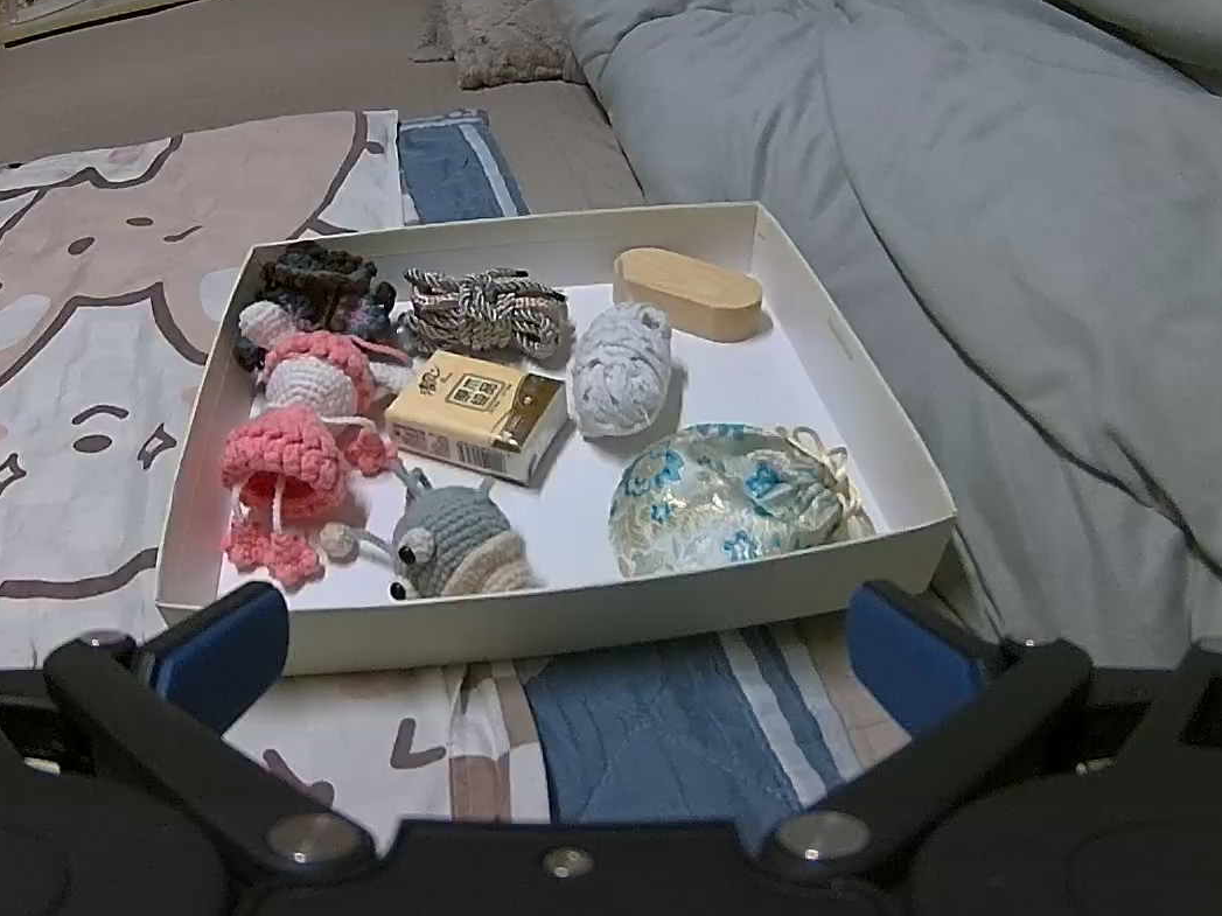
If someone blew on the pink-and-white crocheted doll from the side facing away from the middle of the photo, which way would it drift in the image, right or left?
Right
If the left and right halves of the photo were swapped, would the part of the shallow tray near column 843, row 414 end up in the right half?
No
Suppose the pink crocheted jellyfish gets towed away from the yellow cigarette pack. Which side of the pink crocheted jellyfish is at the front, right or left?
Left
If the camera had to dodge the pink-and-white crocheted doll, which way should it dodge, right or left?
Right
